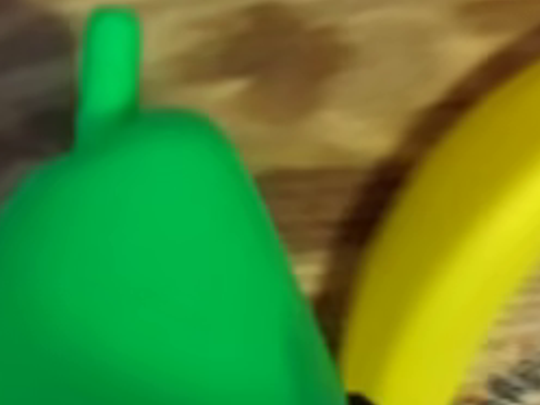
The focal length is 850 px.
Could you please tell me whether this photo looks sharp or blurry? The photo looks blurry.
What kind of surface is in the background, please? A brown, wood-patterned surface
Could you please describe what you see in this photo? A smooth, bright green object shaped like a pear, with a stem on top, fills much of the left side. On the right is part of a curved yellow object that looks like a banana. Both are seen close up against a brown, wood-patterned surface.
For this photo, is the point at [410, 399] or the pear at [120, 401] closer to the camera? pear at [120, 401]
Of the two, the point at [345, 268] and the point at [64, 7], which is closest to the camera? point at [64, 7]
